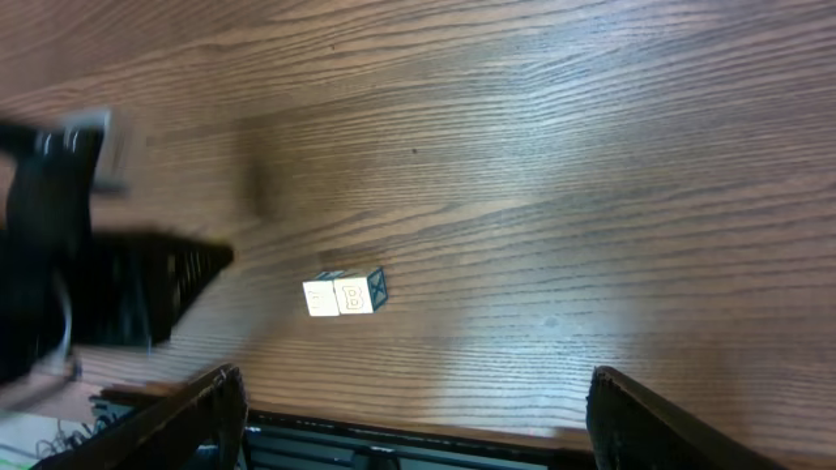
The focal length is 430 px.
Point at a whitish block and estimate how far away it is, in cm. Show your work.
Location: (361, 282)
Edges: (335, 295), (386, 288)
Size in the image = sqrt((386 - 335)^2 + (295 - 288)^2) = 51 px
Actual size ≈ 4.2 cm
Depth = focal length * actual size / size in the image = 430 * 4.2 / 51 = 35.4 cm
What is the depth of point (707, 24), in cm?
24.2
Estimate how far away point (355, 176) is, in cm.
34.5
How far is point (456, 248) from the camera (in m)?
0.33
